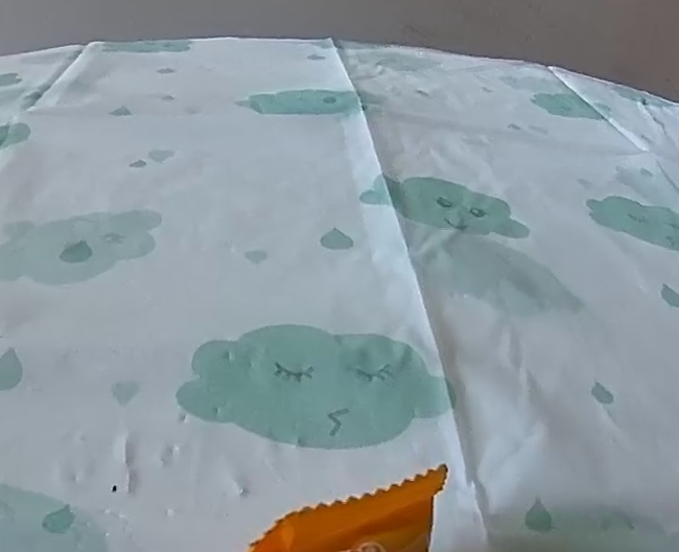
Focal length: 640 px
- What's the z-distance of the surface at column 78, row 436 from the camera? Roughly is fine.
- The estimated depth of the surface at column 78, row 436 from the camera is 15 centimetres.
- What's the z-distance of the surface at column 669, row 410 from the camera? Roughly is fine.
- The estimated depth of the surface at column 669, row 410 from the camera is 18 centimetres.
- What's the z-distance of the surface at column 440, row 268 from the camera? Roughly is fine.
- The estimated depth of the surface at column 440, row 268 from the camera is 22 centimetres.
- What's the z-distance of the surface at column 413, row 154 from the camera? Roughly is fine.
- The estimated depth of the surface at column 413, row 154 from the camera is 30 centimetres.
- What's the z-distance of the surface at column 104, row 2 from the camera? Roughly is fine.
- The estimated depth of the surface at column 104, row 2 from the camera is 99 centimetres.
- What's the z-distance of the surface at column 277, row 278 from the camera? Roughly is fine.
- The estimated depth of the surface at column 277, row 278 from the camera is 21 centimetres.
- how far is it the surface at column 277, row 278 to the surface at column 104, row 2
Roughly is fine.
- A straight line from the surface at column 277, row 278 to the surface at column 104, row 2 would be 99 centimetres long.
